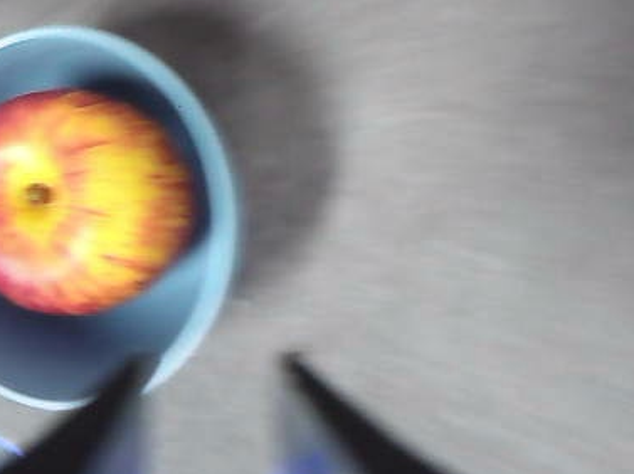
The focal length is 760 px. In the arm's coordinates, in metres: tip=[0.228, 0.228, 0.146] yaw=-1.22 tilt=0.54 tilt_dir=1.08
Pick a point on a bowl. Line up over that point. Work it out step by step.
Bowl: at (42, 360)
Where the gripper would land: (362, 310)
Offset right in the image ≈ -0.103 m
Offset up in the image ≈ -0.020 m
Image right, in the arm's axes = (cos(yaw), sin(yaw)) = (cos(-1.22), sin(-1.22)) = (0.344, -0.939)
Image up, in the arm's axes = (-sin(yaw), cos(yaw)) = (0.939, 0.344)
Move = offset right * image right + offset up * image up = -0.103 * (0.344, -0.939) + (-0.020) * (0.939, 0.344) = (-0.054, 0.090) m
Target = tip + move = (0.228, 0.228) + (-0.054, 0.090) = (0.174, 0.318) m
Length of the move = sqrt((-0.054)^2 + 0.090^2) = 0.105 m
Lined up already (within 0.02 m)? 0.105 >= 0.02, so no
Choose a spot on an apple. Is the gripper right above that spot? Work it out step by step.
Apple: at (68, 185)
Where the gripper would land: (362, 310)
Offset right in the image ≈ -0.075 m
Offset up in the image ≈ 0.039 m
Image right, in the arm's axes = (cos(yaw), sin(yaw)) = (cos(-1.22), sin(-1.22)) = (0.344, -0.939)
Image up, in the arm's axes = (-sin(yaw), cos(yaw)) = (0.939, 0.344)
Move = offset right * image right + offset up * image up = -0.075 * (0.344, -0.939) + 0.039 * (0.939, 0.344) = (0.011, 0.084) m
Target = tip + move = (0.228, 0.228) + (0.011, 0.084) = (0.239, 0.312) m
Length of the move = sqrt(0.011^2 + 0.084^2) = 0.085 m
Lined up (within 0.02 m)? 0.085 >= 0.02, so no
